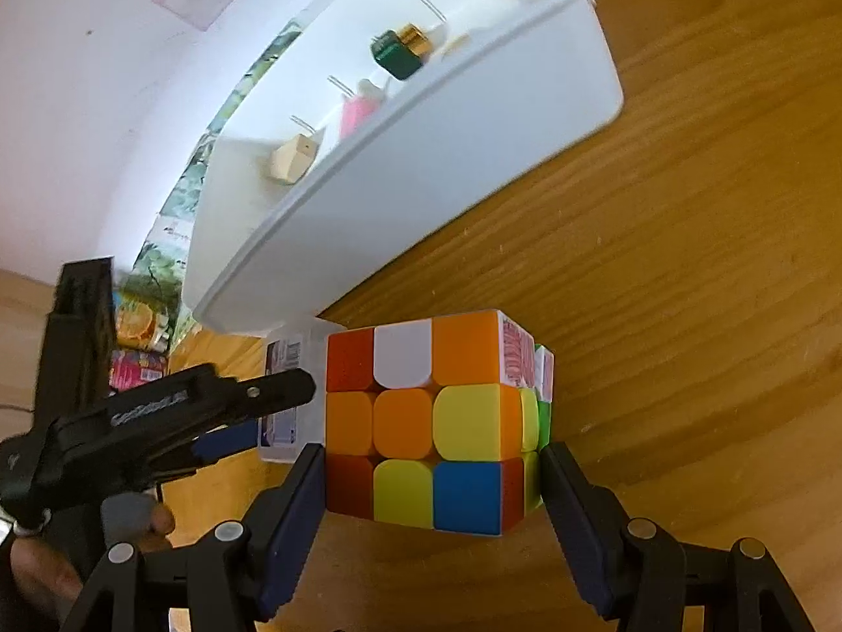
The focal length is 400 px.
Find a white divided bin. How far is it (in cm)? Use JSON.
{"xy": [533, 81], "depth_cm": 13.7}
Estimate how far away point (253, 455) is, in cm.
30.4
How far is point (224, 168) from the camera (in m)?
0.330
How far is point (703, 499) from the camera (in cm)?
11.6
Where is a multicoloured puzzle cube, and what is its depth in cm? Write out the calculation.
Location: (439, 407)
Opposite edges: (434, 528), (441, 317)
Span in the image = √((441 − 434)² + (528 − 317)²) = 211 px
Physical span ≈ 5.5 cm
Depth = focal length × physical span ÷ span in the image = 400 × 5.5 ÷ 211 = 10.4 cm
